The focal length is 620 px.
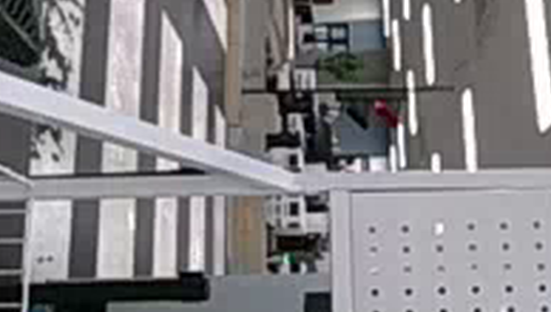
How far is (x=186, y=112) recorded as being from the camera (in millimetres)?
5206

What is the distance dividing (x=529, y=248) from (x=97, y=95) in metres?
3.095

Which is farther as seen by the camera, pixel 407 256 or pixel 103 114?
pixel 407 256

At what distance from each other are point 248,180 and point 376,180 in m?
0.101

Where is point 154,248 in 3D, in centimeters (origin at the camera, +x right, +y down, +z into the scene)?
(-81.4, 62.8, 413.9)

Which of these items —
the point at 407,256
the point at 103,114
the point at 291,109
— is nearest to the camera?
the point at 103,114

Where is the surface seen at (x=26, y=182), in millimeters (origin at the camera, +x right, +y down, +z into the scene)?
(-201, 22, 499)

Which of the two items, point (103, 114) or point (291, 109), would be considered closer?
point (103, 114)

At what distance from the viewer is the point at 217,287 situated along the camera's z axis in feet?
7.197

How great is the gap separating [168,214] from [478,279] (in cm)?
416.2

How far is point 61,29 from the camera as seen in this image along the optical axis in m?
2.946

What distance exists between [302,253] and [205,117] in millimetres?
3923

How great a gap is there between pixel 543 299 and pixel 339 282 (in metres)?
0.152

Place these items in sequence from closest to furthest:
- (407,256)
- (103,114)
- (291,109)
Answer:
(103,114) < (407,256) < (291,109)

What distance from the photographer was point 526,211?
18.33 inches

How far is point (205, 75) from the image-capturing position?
6.082 m

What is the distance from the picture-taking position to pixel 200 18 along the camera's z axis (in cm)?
605.0

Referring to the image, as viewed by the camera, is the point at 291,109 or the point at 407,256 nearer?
the point at 407,256

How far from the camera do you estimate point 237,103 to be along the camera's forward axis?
23.032ft

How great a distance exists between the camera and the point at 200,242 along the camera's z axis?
5468mm

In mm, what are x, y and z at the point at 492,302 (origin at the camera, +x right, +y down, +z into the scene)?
(162, 109, 447)

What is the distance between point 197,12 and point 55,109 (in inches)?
225.38

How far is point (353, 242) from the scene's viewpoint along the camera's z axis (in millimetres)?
469
